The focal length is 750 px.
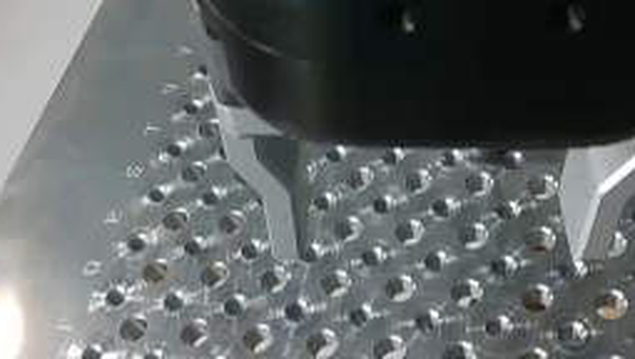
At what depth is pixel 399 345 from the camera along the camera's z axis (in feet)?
0.703

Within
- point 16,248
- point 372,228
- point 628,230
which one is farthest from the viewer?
point 16,248

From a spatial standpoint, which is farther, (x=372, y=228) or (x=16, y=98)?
(x=16, y=98)

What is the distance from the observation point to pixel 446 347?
0.209 meters

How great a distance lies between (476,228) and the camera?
231mm

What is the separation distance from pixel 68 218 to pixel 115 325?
50 millimetres

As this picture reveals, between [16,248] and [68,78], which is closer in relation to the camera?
[16,248]

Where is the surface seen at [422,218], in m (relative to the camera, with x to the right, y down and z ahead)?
(0.033, 0.012, 0.237)

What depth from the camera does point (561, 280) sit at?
8.40 inches

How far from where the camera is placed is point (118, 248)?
258 millimetres

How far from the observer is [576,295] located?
20.9 centimetres

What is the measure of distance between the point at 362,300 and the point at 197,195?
7.3 centimetres

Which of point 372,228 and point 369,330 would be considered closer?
point 369,330

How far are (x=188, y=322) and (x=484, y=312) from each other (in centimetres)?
9.0

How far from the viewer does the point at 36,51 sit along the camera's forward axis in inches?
15.16

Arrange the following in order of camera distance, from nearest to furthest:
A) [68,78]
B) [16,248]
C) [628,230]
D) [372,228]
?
[628,230] → [372,228] → [16,248] → [68,78]

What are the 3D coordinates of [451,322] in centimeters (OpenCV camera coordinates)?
(3.8, 4.1, 21.3)

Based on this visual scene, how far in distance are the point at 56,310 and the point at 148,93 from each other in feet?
0.305

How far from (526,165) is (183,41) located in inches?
5.96

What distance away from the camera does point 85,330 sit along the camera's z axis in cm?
24.1

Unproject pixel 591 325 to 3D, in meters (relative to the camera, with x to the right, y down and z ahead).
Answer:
(0.076, 0.040, 0.203)

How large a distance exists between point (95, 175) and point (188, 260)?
0.056 metres

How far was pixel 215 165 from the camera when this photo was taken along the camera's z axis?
270mm
